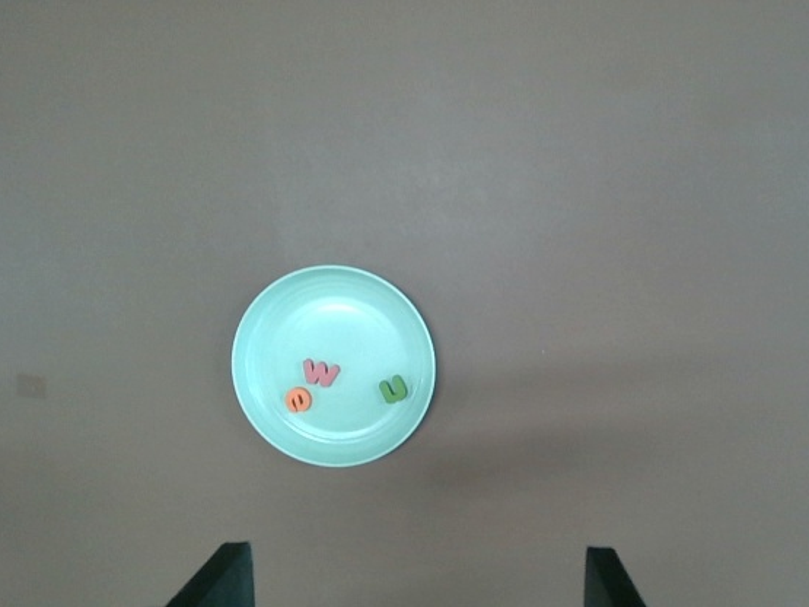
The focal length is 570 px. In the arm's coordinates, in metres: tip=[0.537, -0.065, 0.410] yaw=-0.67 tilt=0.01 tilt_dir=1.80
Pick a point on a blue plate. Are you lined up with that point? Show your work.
Blue plate: at (333, 356)
Spot straight below the gripper: (449, 366)
Offset right in the picture ≈ -0.116 m
Offset up in the picture ≈ 0.013 m
Picture right, in the arm's axes = (cos(yaw), sin(yaw)) = (cos(-0.67), sin(-0.67)) = (0.784, -0.621)
Picture up, in the arm's axes = (-sin(yaw), cos(yaw)) = (0.621, 0.784)
Move = offset right · picture right + offset up · picture up = -0.116 · (0.784, -0.621) + 0.013 · (0.621, 0.784) = (-0.083, 0.082) m
New position = tip + move = (0.537, -0.065) + (-0.083, 0.082) = (0.454, 0.017) m
Length of the move = √((-0.083)² + 0.082²) = 0.117 m
Lined up (within 0.02 m)? 0.117 ≥ 0.02, so no
